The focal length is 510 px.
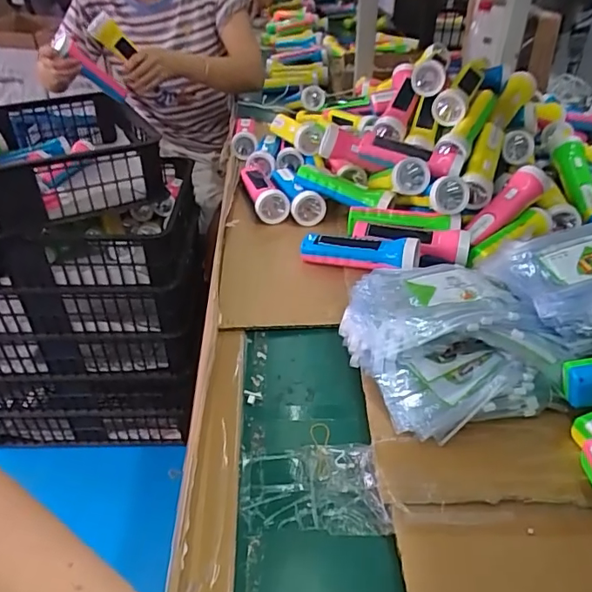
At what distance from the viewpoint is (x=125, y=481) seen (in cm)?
135.5

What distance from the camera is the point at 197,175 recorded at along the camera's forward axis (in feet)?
4.56

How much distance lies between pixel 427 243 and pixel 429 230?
0.126ft

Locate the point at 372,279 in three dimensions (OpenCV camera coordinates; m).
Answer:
(0.093, -0.021, 0.622)

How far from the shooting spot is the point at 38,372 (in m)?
1.20

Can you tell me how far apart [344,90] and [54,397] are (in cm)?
104.6

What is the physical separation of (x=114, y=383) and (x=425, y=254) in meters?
0.85

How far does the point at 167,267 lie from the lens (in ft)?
3.40

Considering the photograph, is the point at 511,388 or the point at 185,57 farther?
the point at 185,57

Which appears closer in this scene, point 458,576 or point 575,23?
point 458,576

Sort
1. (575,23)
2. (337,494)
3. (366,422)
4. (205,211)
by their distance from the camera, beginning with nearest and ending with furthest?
(337,494)
(366,422)
(205,211)
(575,23)

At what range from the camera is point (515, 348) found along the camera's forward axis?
50.2 cm

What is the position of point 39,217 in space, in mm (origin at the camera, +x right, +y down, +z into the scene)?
(-496, -152, 988)

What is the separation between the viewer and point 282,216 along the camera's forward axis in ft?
2.70

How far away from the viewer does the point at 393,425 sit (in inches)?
18.99

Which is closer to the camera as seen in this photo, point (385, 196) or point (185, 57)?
point (385, 196)

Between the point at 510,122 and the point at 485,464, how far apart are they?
648 mm

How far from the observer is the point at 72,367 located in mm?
1190

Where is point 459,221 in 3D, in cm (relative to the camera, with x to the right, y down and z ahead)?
(23.3, -10.6, 73.0)

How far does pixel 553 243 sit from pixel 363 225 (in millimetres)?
263

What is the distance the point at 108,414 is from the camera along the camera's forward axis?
1.29m

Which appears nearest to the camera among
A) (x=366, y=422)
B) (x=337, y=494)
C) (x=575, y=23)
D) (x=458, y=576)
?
(x=458, y=576)

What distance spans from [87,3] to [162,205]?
1.873 ft
